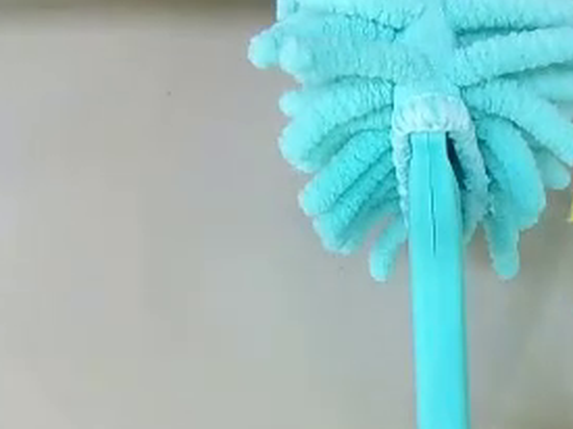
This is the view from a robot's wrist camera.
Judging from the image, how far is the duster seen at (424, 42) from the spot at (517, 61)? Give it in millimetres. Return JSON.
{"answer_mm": 17}
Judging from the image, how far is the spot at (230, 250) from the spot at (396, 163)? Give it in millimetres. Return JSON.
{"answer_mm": 154}
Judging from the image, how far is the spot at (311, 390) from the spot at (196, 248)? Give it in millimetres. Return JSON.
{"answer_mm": 68}
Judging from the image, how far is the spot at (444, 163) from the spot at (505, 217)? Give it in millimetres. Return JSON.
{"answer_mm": 22}
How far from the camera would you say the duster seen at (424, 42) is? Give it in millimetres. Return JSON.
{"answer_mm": 129}
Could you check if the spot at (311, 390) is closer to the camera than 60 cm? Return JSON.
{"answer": true}
